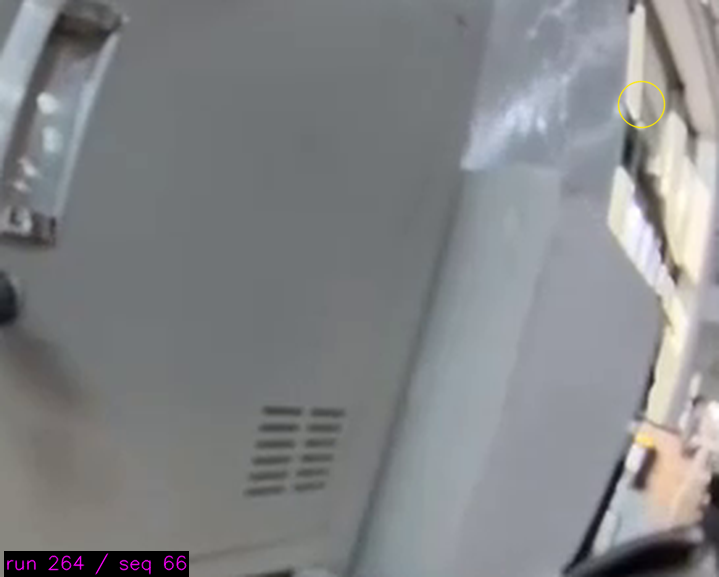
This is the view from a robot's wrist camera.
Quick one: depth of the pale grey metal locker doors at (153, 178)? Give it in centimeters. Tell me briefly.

17.5 centimetres.

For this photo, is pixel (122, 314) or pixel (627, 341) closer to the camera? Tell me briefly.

It's pixel (122, 314).

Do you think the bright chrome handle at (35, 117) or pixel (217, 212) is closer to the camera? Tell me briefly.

Looks like the bright chrome handle at (35, 117).

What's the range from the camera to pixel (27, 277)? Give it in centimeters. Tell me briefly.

Pixel (27, 277) sits about 14.2 centimetres away.

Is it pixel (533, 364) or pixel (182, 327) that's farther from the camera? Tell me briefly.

Pixel (533, 364), it's more distant.

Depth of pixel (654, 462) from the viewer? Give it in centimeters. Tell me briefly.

Its depth is about 321.3 centimetres.

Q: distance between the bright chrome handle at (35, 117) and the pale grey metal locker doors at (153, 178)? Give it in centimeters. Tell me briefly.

It comes to 5.8 centimetres.

